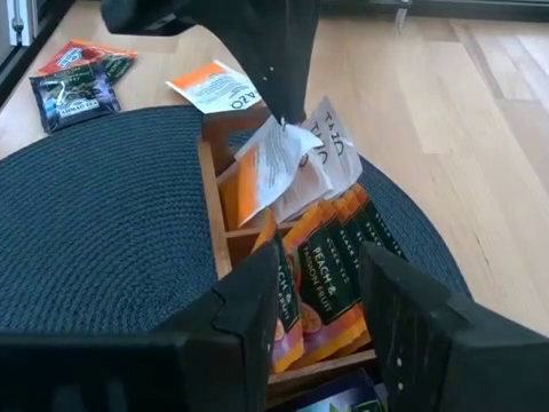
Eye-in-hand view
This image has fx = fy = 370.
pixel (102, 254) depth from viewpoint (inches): 9.9
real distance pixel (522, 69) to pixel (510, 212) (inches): 8.7
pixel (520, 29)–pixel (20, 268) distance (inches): 23.3
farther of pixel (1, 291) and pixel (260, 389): pixel (1, 291)
